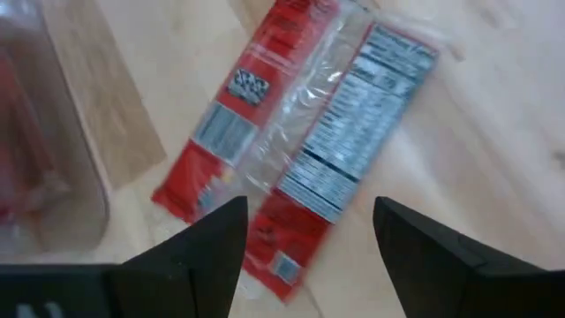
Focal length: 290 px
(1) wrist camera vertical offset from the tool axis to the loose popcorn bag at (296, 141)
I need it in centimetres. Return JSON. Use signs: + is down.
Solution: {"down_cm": -0.8}
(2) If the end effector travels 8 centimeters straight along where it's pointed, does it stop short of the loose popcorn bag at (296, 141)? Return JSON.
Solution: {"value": false}
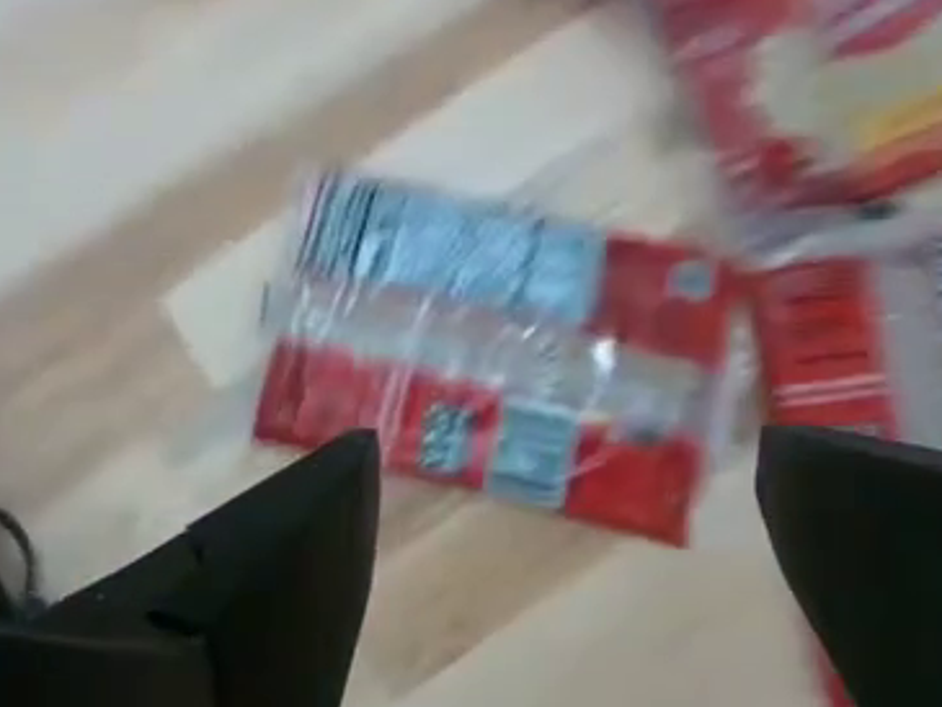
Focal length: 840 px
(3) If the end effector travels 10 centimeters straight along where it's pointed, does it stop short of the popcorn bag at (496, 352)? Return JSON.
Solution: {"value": true}
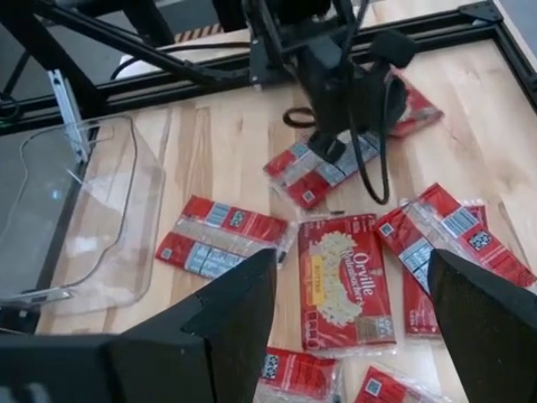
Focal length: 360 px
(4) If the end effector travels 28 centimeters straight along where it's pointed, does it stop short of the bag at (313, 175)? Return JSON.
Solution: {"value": true}
